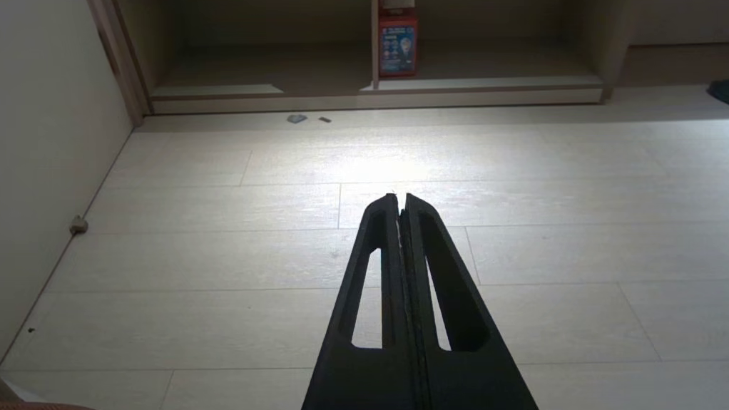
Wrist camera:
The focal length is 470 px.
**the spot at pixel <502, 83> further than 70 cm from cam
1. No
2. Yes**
2. Yes

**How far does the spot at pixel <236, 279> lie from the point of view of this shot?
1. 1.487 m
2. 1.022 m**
2. 1.022 m

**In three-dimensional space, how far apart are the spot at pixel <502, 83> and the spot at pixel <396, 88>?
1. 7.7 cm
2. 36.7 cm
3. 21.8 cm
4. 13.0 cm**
2. 36.7 cm

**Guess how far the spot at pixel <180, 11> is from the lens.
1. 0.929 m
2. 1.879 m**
2. 1.879 m

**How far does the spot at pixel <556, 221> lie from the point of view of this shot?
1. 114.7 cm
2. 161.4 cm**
1. 114.7 cm

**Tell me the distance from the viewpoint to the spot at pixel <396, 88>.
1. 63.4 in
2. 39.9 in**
1. 63.4 in

